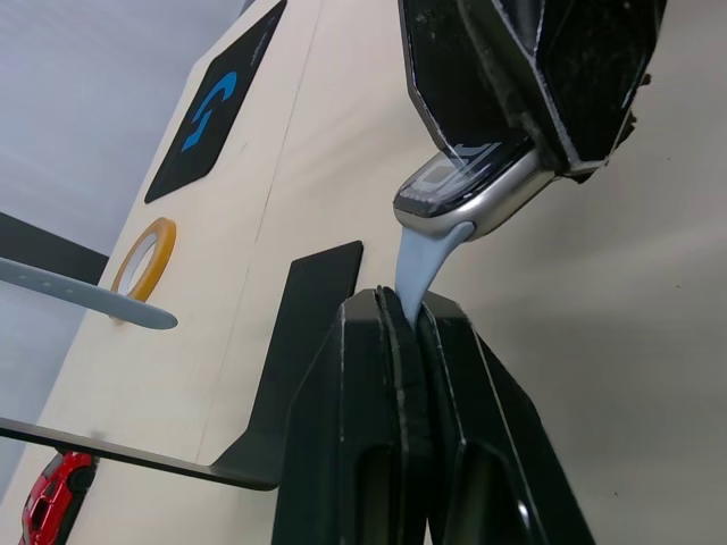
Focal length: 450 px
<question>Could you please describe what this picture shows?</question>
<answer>Black gripper fingers are around a smartwatch with a light blue band above a pale surface, with a roll of tape, a red toy car and some dark flat items nearby.</answer>
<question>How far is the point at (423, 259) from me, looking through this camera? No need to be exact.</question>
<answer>It's roughly 77 mm from the lens.</answer>
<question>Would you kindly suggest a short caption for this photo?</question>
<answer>Gripper at work over a pale tabletop</answer>
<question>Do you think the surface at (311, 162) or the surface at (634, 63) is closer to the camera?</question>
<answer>the surface at (634, 63)</answer>
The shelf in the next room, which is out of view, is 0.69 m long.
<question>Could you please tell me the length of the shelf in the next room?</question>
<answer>0.69 m</answer>
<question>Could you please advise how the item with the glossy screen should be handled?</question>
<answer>Hold it gently by its edges or band, and avoid pressing or scratching the glass.</answer>
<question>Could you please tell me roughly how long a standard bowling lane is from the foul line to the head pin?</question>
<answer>It is about 18.3 metres, or 60 feet, long.</answer>
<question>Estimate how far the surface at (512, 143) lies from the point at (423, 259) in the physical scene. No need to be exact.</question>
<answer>That's roughly 23 mm.</answer>
